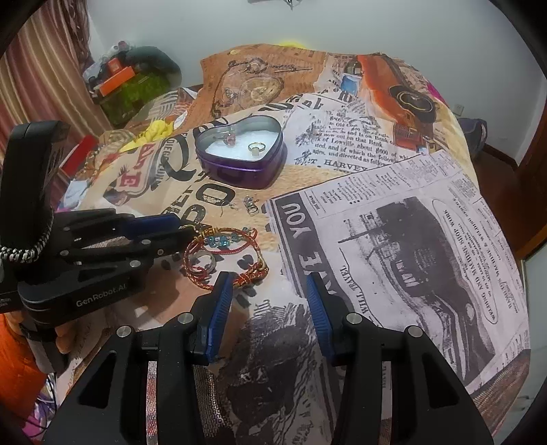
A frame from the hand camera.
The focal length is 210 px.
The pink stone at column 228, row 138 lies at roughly 23 centimetres from the camera.
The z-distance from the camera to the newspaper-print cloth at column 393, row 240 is 15 centimetres.
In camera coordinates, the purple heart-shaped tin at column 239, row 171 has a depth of 20 centimetres.
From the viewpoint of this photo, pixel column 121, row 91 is 99 centimetres away.
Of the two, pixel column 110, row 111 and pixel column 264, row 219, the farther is pixel column 110, row 111.
